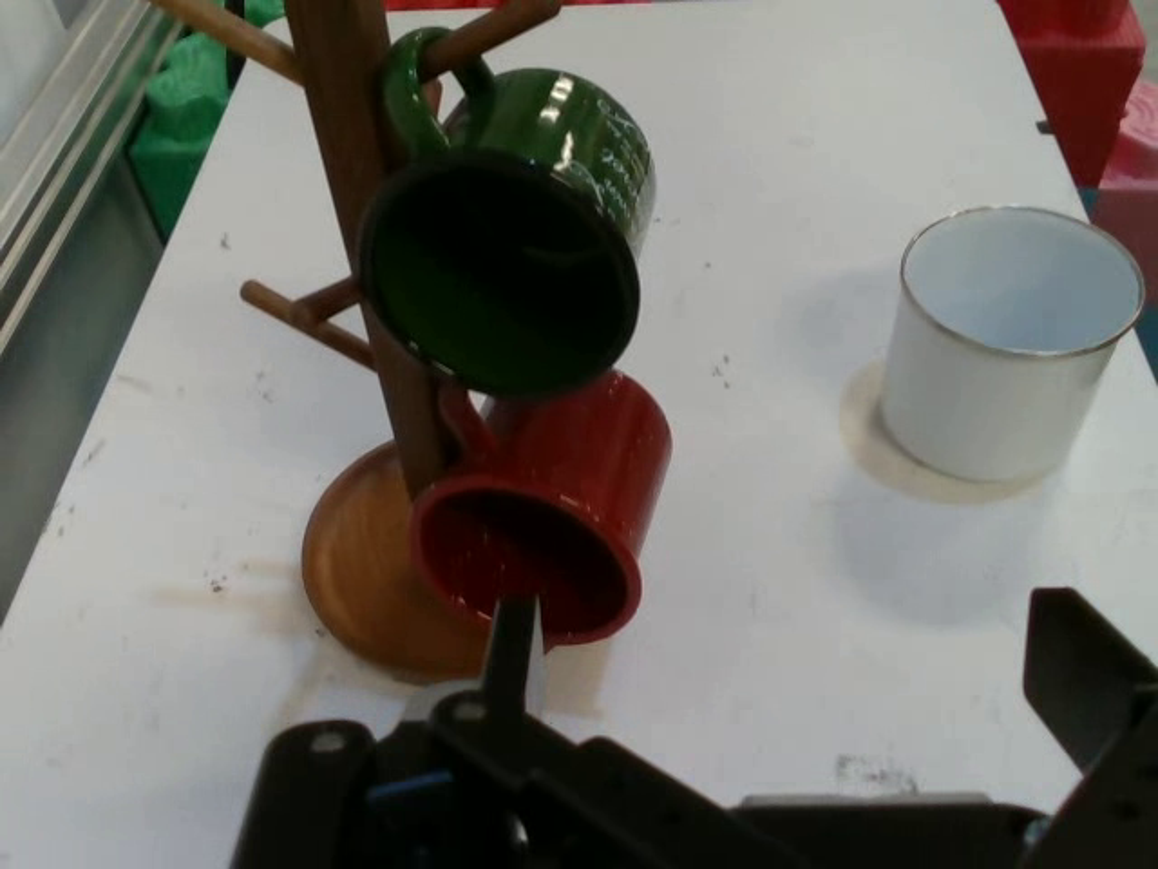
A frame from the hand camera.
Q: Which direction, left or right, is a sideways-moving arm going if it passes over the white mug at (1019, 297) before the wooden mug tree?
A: Left
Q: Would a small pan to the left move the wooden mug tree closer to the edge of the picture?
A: No
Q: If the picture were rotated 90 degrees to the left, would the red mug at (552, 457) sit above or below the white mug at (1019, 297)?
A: Below
